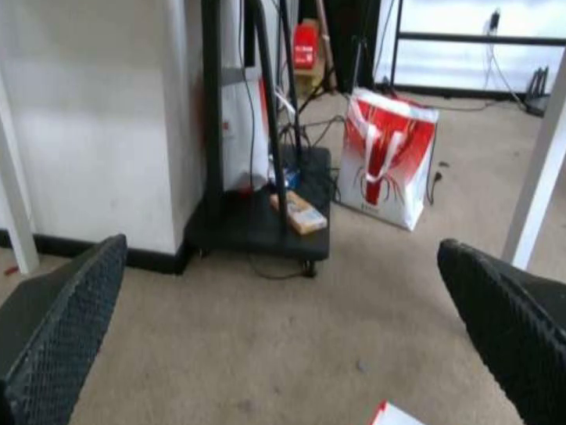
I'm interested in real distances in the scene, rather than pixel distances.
The vector from pixel <157, 270> to pixel <511, 20> has a length of 2.65 m.
The scene depth at pixel <467, 190> is 1.60 m.
Measured point to point, pixel <467, 190> and pixel <432, 178> are 0.13 m apart.
The 3D distance between pixel <340, 33> and pixel <84, 154> comes to 2.10 m.
Pixel <84, 154> appears at a camera distance of 0.94 m.
Pixel <432, 178> sits 1.66 m from the camera.
The range from the camera to pixel <340, 33> is 2.67 m.
